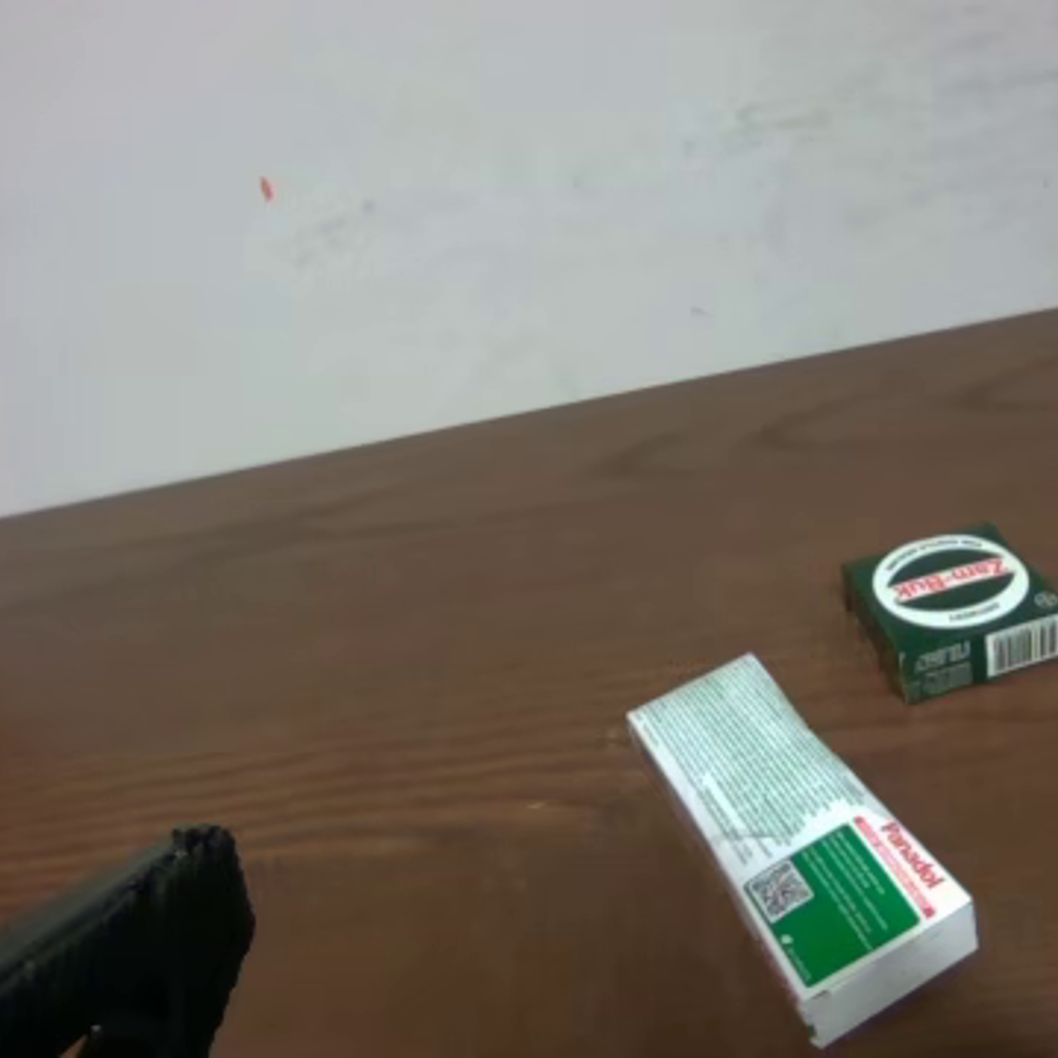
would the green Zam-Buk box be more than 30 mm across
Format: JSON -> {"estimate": true}
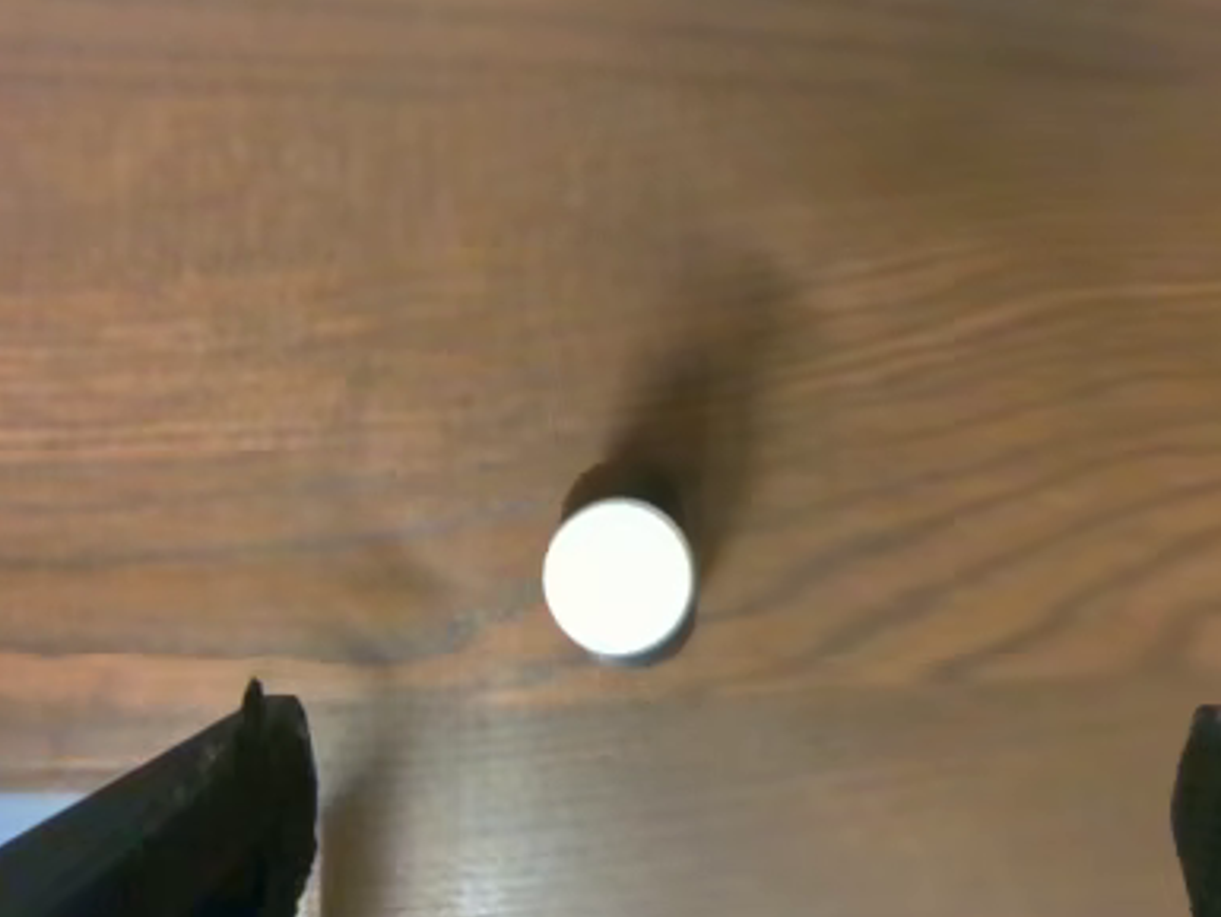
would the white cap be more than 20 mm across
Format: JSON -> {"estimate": true}
